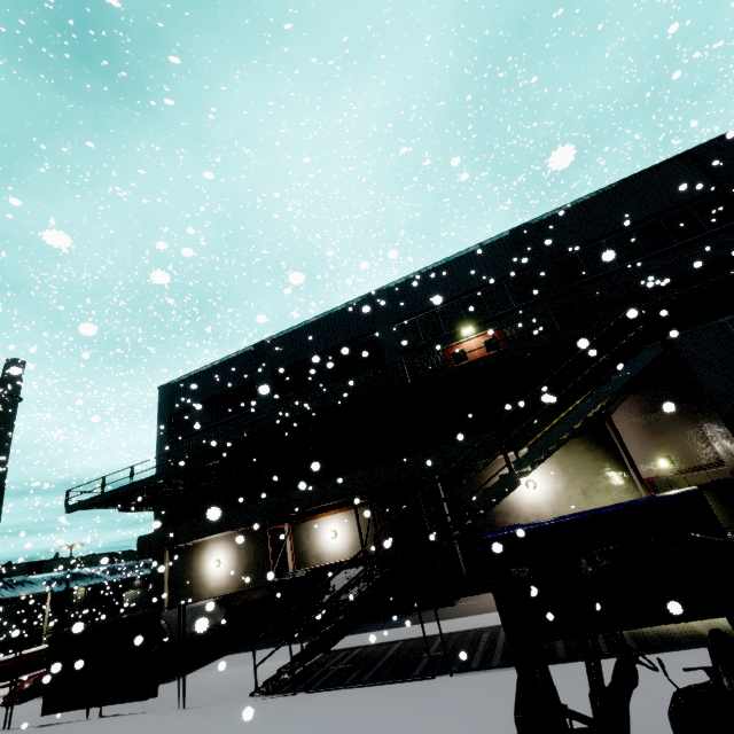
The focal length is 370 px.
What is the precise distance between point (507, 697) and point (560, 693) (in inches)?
30.0

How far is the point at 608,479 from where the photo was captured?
13.8 m

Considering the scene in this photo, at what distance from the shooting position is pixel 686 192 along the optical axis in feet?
52.5

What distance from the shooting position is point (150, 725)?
7961 mm

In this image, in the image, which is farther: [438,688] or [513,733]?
[438,688]

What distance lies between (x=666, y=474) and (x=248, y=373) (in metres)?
20.2

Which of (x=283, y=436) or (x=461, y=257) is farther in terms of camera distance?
(x=461, y=257)

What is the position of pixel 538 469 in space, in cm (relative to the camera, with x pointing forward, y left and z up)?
(1483, -693, -415)

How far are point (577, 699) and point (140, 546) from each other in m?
21.8

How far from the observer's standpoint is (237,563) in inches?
738

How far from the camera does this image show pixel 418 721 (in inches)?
215

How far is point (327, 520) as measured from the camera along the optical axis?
57.8 ft

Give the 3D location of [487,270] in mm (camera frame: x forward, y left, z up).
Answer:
(18531, -6110, 4893)

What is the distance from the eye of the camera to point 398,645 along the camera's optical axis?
10.1 m

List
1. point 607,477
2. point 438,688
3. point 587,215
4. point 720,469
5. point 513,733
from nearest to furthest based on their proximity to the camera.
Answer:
point 513,733 < point 438,688 < point 720,469 < point 607,477 < point 587,215

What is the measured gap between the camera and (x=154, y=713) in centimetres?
866

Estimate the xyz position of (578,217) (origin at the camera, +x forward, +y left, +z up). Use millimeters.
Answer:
(17547, -10117, 7156)

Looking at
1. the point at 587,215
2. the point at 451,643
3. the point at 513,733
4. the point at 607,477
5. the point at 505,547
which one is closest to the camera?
the point at 513,733

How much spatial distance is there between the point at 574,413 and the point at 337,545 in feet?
42.6

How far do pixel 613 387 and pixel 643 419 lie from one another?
4547mm

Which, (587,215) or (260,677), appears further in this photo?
(587,215)

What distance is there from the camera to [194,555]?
1994 cm

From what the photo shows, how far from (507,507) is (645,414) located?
638cm
